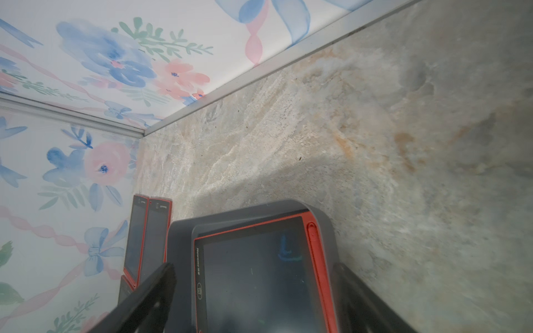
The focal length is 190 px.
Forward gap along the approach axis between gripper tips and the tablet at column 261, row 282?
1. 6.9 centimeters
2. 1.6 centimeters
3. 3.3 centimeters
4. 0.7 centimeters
1
